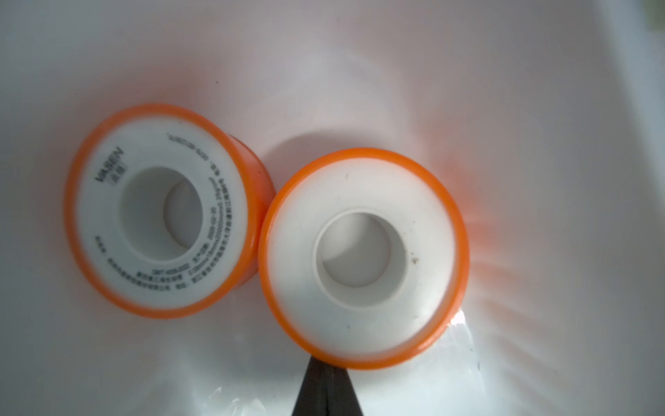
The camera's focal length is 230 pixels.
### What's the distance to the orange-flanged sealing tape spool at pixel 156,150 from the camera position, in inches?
3.1in.

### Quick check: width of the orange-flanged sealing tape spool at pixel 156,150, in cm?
6.9cm.

